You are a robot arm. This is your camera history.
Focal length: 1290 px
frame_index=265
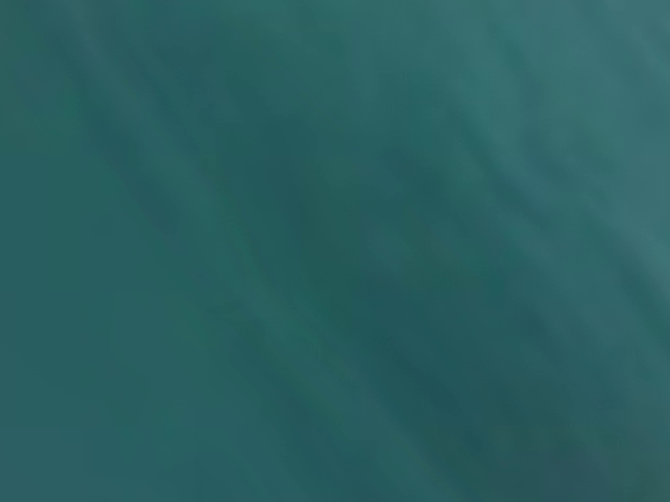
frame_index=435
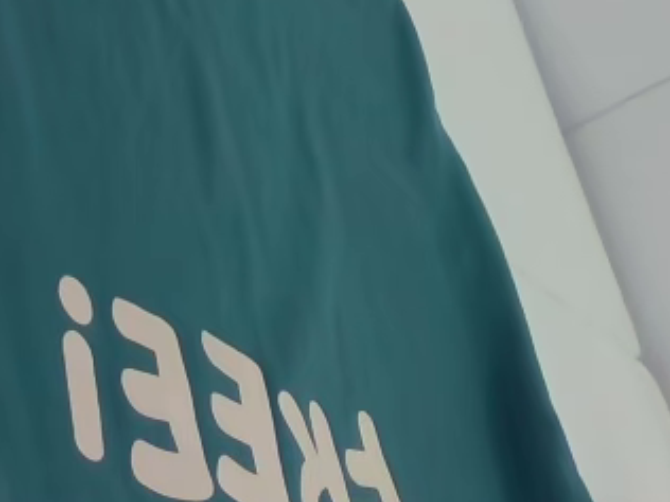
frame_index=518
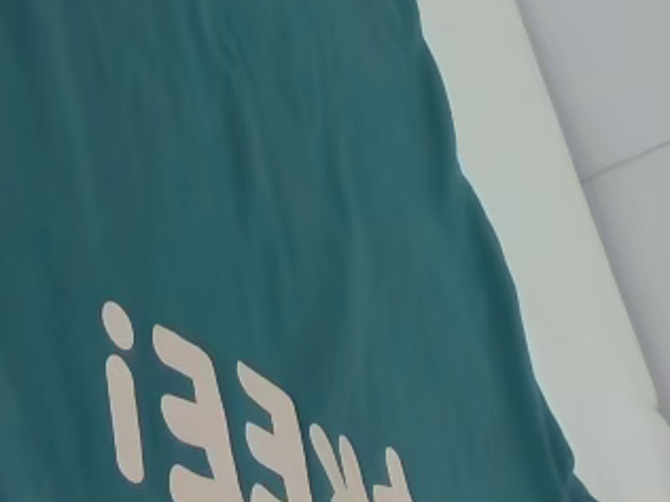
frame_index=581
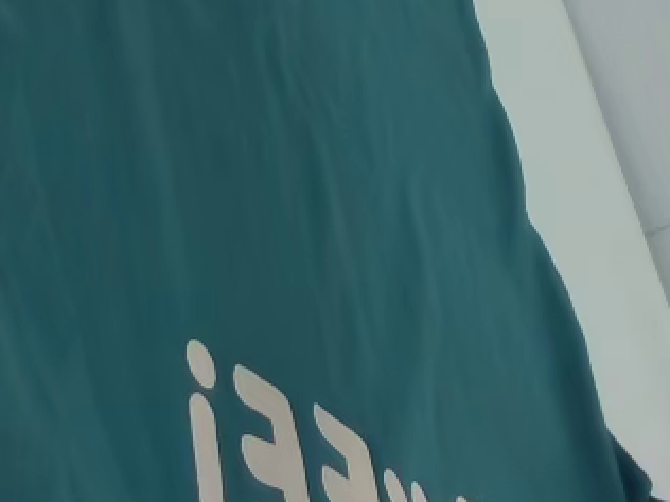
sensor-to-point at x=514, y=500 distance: 0.494 m
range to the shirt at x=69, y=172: 0.310 m
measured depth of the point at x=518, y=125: 0.778 m
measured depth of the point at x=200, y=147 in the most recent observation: 0.383 m
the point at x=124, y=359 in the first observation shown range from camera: 0.340 m
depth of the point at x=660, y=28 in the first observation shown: 0.474 m
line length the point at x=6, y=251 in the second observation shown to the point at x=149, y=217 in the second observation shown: 0.076 m
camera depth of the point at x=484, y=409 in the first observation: 0.350 m
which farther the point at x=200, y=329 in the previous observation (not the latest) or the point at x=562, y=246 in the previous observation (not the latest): the point at x=562, y=246 in the previous observation (not the latest)
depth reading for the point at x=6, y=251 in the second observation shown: 0.302 m
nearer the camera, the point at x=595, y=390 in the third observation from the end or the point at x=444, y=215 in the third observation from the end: the point at x=444, y=215 in the third observation from the end
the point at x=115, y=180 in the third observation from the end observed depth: 0.365 m
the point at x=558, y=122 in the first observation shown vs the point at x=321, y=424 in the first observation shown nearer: the point at x=321, y=424 in the first observation shown
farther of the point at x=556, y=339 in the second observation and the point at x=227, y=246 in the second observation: the point at x=556, y=339 in the second observation
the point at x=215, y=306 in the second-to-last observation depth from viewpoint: 0.381 m
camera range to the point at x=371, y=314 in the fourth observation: 0.448 m
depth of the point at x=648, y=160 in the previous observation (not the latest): 0.995 m
